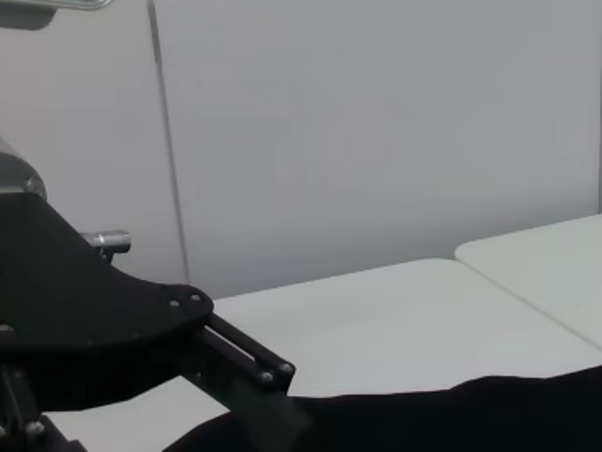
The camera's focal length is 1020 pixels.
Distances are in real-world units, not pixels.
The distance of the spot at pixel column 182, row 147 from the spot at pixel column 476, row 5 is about 27 centimetres.
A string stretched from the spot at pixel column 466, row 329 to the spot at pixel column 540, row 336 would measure 5 centimetres.
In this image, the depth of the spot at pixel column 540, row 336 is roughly 68 centimetres.
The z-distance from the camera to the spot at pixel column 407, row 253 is 91 centimetres.
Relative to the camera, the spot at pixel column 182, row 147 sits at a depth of 83 centimetres.
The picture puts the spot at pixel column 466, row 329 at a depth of 71 centimetres.
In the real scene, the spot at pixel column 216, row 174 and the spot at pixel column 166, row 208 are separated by 5 centimetres, point to point.
